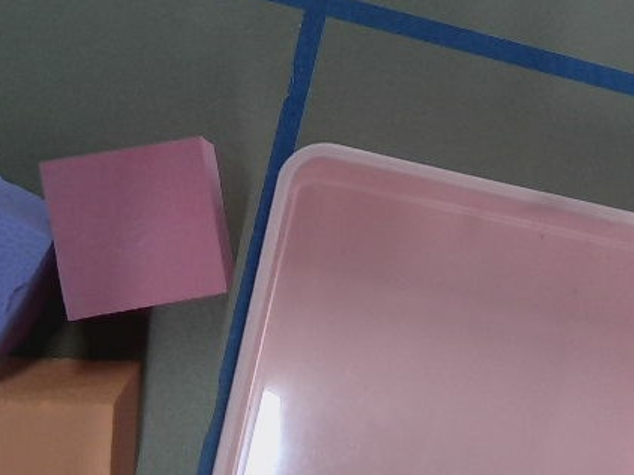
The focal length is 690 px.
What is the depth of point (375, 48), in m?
0.31
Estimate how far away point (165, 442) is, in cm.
31.7
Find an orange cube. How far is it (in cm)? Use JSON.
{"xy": [44, 430], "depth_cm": 25.4}
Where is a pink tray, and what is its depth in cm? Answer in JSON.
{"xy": [502, 385], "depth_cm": 32.9}
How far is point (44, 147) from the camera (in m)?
0.30
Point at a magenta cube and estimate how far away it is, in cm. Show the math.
Position in the image: (137, 213)
Edges: (125, 149), (151, 304)
Size in pixels = sqrt((151 - 125)**2 + (304 - 149)**2) = 157 px
True size ~ 5.6 cm
Distance = focal length * true size / size in pixels = 690 * 5.6 / 157 = 24.6 cm
